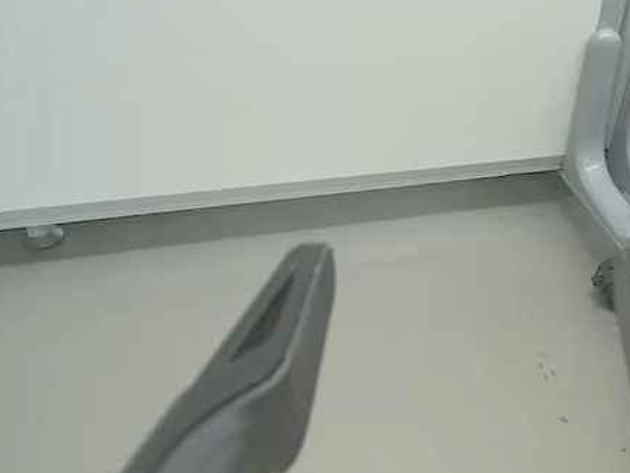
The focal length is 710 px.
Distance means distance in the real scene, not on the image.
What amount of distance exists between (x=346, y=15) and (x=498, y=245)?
308mm

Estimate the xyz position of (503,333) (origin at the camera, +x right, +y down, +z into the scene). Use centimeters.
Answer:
(18.8, 9.7, 68.5)

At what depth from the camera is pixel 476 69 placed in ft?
2.35

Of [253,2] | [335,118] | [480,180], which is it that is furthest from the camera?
[480,180]

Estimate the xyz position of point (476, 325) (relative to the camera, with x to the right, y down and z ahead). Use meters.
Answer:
(0.162, 0.089, 0.697)

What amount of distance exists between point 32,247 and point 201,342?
24.1 cm

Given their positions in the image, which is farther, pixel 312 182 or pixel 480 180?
pixel 480 180

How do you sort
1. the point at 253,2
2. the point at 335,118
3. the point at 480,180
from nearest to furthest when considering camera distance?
1. the point at 253,2
2. the point at 335,118
3. the point at 480,180

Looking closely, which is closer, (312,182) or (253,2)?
(253,2)

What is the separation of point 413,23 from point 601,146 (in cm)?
27.4

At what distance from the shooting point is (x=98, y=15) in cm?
63.4

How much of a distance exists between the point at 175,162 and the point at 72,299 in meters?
0.17

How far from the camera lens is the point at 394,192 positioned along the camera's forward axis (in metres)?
0.88

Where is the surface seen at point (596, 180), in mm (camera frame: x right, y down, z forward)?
(316, -63, 756)

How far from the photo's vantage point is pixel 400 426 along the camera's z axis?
610mm

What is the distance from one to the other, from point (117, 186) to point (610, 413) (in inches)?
20.29

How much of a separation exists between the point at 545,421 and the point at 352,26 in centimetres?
40.5

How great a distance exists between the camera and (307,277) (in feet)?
0.33

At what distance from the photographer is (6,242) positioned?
2.705 ft

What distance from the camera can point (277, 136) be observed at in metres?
0.73

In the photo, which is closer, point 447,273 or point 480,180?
point 447,273

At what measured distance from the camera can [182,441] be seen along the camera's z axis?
0.08 m

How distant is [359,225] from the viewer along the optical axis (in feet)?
2.72
